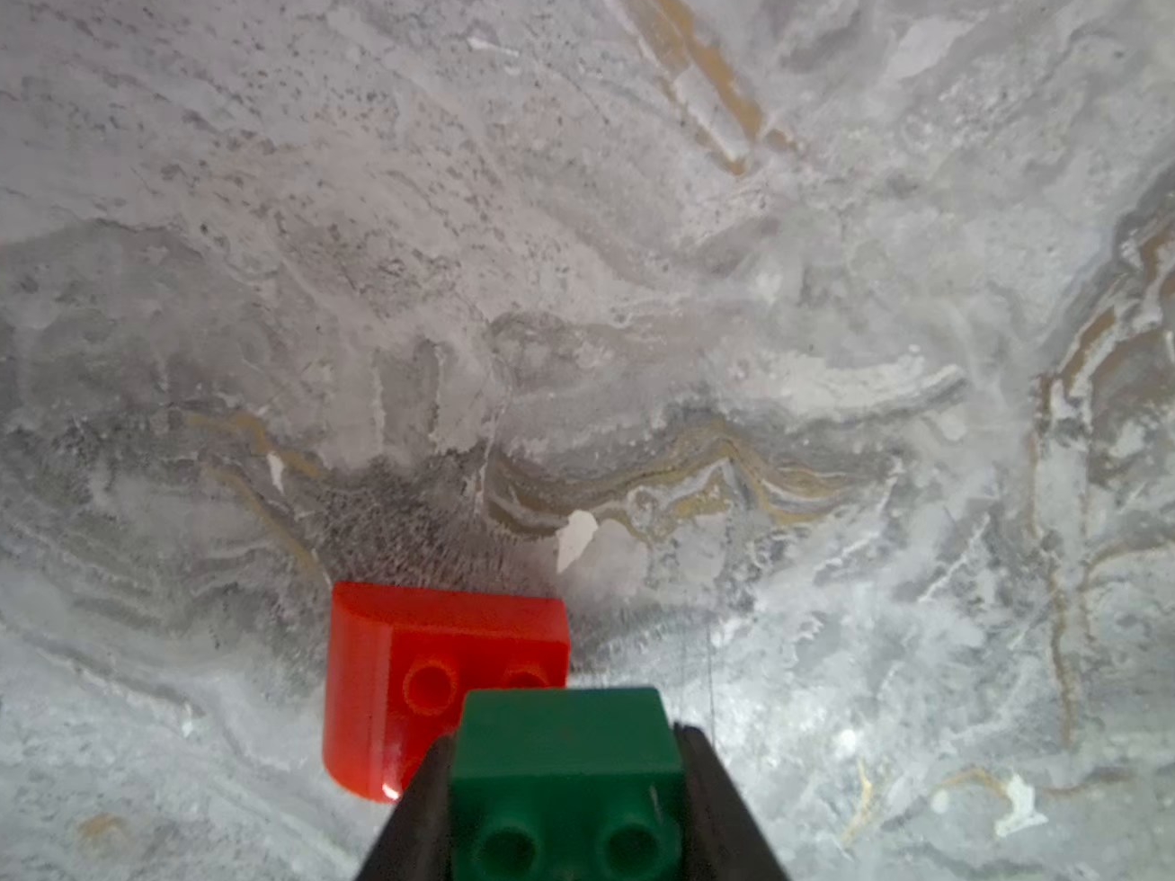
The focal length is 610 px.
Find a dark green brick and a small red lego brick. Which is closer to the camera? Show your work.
Dark green brick: pixel (566, 770), depth ~ 7.5 cm
Small red lego brick: pixel (422, 646), depth ~ 10.3 cm
Compare the depths: 7.5 < 10.3
Closer: dark green brick
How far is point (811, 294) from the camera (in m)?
0.12
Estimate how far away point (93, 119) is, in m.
0.11
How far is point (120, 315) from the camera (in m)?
0.12
